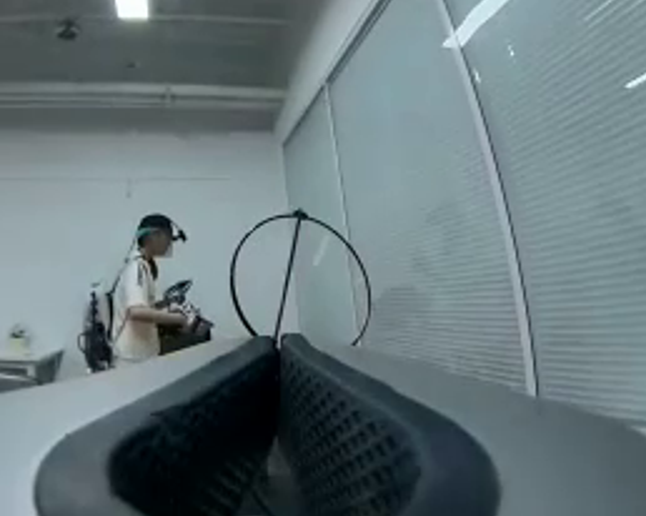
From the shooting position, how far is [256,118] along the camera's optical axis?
3481mm

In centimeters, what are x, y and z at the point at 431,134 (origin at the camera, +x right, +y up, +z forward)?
(42.4, 45.4, 137.7)

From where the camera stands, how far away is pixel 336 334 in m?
2.501

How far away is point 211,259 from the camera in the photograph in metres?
3.227

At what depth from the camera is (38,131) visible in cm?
282.6

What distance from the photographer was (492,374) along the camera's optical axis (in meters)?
1.236

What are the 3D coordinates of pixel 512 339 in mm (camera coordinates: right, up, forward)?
(566, -262, 1138)

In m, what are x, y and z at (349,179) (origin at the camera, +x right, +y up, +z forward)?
(0.154, 0.438, 2.123)

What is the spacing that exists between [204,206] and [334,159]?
150.1cm

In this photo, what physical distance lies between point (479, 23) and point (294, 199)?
2281mm

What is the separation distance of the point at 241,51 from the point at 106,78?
4.550ft

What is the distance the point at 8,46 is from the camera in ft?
8.397

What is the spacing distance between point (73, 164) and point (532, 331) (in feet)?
11.617

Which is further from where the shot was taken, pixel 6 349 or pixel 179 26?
pixel 179 26

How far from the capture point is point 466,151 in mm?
1217

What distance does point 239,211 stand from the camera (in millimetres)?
3330

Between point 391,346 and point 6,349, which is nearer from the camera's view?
point 391,346

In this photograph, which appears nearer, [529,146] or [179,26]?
[529,146]

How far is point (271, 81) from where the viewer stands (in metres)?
3.331

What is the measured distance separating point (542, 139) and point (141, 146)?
3239mm

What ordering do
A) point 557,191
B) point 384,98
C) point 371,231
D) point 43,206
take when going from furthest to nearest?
point 43,206 → point 371,231 → point 384,98 → point 557,191

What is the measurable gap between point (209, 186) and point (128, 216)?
2.509ft

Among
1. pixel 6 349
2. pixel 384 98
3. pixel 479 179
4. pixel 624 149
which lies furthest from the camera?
pixel 6 349
